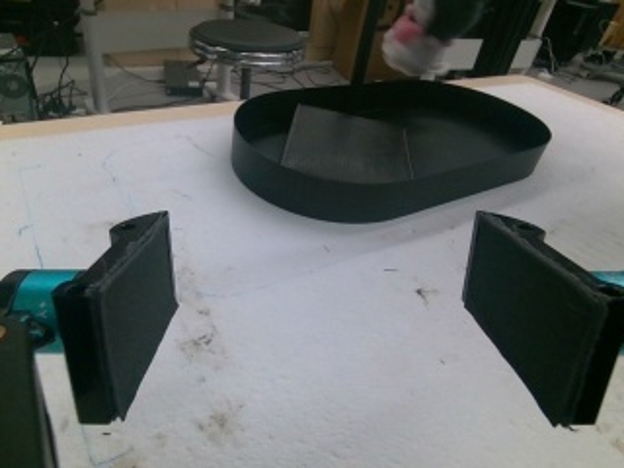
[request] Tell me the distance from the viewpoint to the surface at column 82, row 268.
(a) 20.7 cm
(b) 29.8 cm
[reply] (a)
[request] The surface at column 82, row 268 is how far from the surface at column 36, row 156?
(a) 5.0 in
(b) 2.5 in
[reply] (a)
